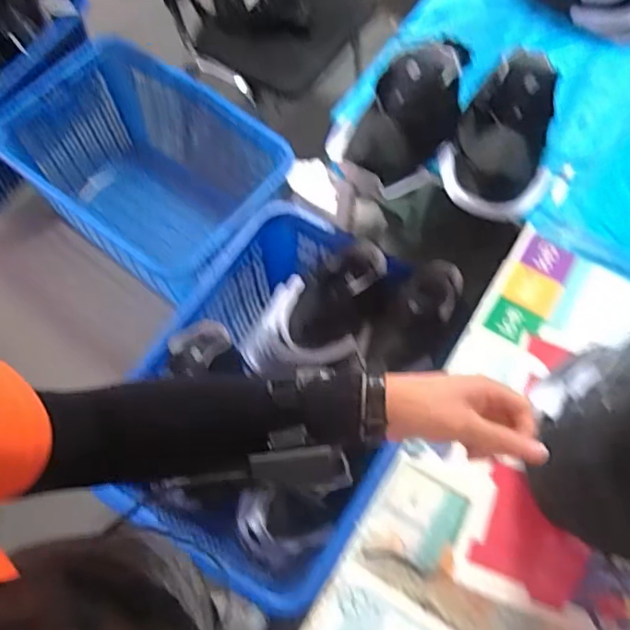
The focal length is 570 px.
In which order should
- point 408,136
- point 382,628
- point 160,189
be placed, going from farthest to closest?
point 160,189 → point 408,136 → point 382,628

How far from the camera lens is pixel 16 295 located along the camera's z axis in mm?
1751

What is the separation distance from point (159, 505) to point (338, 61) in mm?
1289

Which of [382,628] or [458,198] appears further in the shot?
[458,198]

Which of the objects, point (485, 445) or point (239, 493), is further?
point (239, 493)

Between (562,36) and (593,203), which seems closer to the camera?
(593,203)

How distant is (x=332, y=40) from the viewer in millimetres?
1669

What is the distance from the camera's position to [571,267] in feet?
3.25

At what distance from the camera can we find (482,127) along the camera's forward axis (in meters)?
1.04

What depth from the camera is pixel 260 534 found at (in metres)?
1.38

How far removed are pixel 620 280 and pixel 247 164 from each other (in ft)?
3.73

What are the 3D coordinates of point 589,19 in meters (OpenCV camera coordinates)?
(0.562, -0.603, 1.214)

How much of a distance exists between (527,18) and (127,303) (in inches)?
52.14

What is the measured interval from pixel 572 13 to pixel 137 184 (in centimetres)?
134.2

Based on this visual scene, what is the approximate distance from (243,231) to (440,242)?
67.8cm

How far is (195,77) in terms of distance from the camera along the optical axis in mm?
1626

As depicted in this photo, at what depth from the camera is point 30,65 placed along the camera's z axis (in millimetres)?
1616

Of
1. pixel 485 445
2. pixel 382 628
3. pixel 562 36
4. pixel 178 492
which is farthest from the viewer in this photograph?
pixel 178 492

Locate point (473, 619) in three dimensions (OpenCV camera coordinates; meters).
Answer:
(0.213, 0.409, 0.758)

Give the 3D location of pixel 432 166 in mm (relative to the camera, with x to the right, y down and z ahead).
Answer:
(218, -276, 1087)

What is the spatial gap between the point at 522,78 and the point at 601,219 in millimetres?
291

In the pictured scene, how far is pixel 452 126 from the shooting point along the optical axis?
1069 millimetres

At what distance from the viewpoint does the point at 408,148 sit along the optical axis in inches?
42.53
